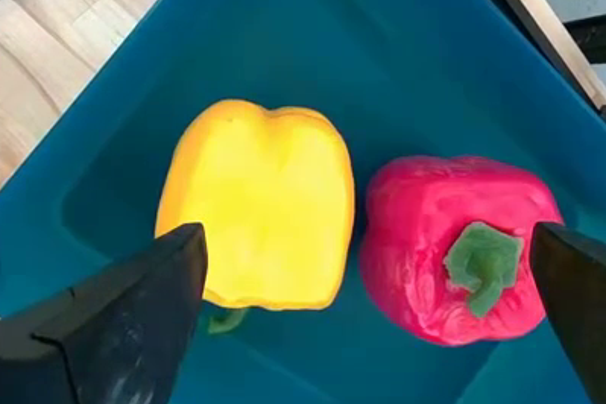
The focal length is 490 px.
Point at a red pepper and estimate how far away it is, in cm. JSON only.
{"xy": [454, 251], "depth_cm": 18.1}
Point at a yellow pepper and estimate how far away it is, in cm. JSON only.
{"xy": [257, 204], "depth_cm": 15.9}
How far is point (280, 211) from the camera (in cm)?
16.0
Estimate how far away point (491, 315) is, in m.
0.19
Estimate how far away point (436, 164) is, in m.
0.20
